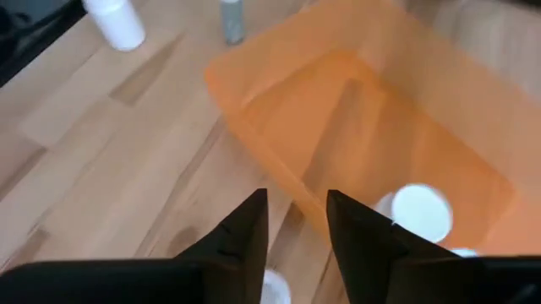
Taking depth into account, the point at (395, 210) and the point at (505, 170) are 16 cm apart.
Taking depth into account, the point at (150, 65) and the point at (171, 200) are 16 cm apart.
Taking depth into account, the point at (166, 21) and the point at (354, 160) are 27 cm apart.
